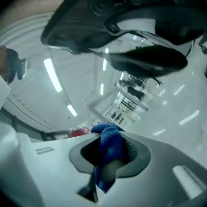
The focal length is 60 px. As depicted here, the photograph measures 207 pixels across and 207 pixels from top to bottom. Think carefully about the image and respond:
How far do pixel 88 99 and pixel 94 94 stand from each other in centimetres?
12.9

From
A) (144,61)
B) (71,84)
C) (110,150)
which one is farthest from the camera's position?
(71,84)

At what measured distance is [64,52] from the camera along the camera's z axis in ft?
5.097

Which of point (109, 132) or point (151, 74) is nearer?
point (109, 132)

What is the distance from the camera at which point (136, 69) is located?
0.173 metres

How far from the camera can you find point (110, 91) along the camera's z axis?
104.8 cm

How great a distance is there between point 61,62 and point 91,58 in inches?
55.80

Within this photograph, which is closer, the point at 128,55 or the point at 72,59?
the point at 128,55

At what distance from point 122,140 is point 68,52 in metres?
2.734

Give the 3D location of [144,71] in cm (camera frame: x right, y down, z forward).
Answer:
(13.7, -11.0, 16.4)

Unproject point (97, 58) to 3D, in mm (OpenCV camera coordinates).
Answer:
(-328, -2244, 2651)

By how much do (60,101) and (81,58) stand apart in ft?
7.140

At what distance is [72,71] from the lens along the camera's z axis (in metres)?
2.337

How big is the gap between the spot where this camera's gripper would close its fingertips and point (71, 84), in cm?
314.6

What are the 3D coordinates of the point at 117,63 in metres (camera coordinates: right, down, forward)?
(0.047, -0.141, 0.185)

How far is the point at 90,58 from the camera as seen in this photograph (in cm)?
247.6

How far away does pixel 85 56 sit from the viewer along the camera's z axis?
2237 mm

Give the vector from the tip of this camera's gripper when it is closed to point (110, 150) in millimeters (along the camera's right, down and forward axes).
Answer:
(-1, 10, -43)

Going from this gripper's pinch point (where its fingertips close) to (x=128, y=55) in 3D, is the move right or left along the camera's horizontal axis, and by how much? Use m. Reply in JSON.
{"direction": "right", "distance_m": 0.060}

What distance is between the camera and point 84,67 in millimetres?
2637

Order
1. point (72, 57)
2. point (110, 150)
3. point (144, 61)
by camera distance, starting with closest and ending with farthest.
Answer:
point (110, 150), point (144, 61), point (72, 57)

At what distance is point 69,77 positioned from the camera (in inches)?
94.65

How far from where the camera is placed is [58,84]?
1848mm

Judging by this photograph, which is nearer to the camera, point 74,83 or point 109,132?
point 109,132

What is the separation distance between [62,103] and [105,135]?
350.3cm

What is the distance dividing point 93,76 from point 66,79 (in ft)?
5.305

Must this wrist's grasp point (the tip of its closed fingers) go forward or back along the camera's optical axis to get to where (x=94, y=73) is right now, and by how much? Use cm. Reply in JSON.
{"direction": "forward", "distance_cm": 324.1}
